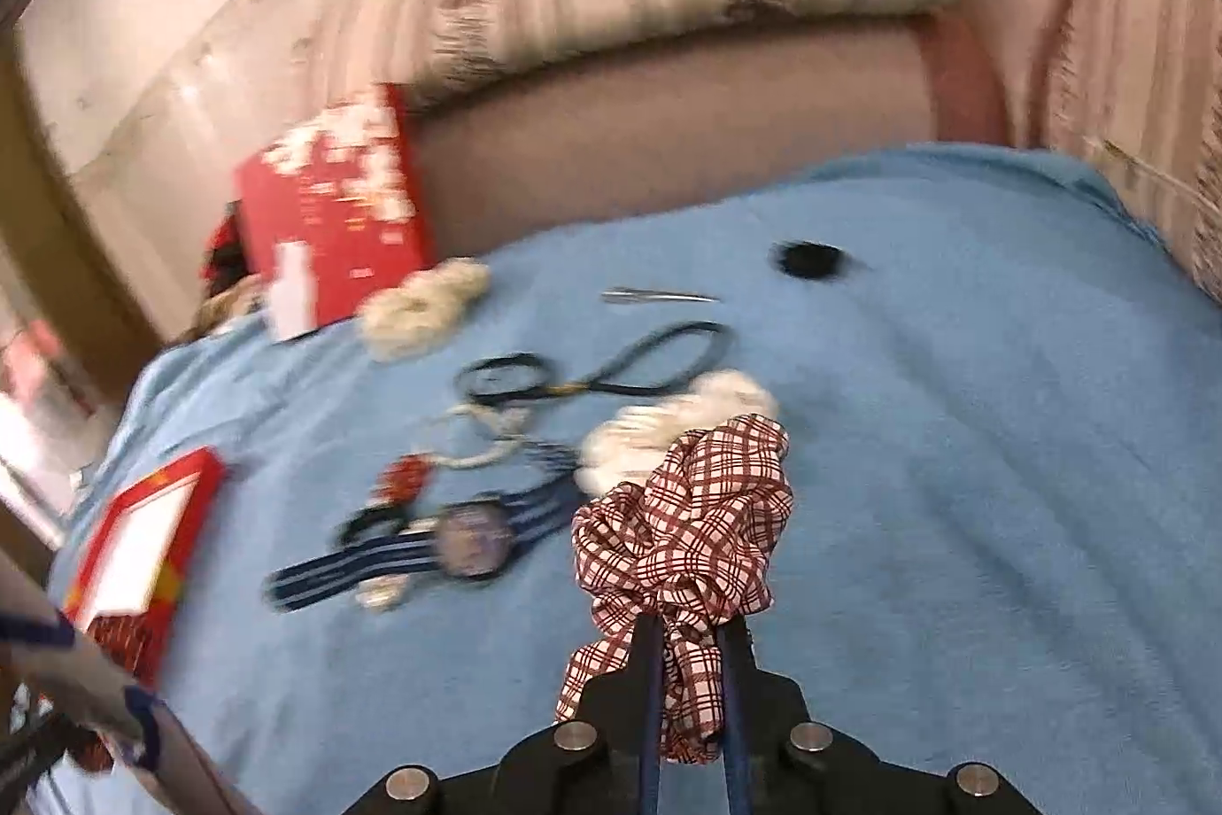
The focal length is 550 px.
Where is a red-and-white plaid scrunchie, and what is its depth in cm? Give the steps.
Position in the image: (679, 547)
Opposite edges: (575, 556), (771, 600)
Apparent size = sqrt((771 - 575)^2 + (600 - 556)^2) = 201 px
Real size: about 5.0 cm
Depth = focal length * real size / apparent size = 550 * 5.0 / 201 = 13.7 cm
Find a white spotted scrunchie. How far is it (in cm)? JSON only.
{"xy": [404, 318], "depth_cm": 39.5}
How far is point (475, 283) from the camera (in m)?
0.411
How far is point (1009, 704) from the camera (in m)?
0.157
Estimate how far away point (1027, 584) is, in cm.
17.9
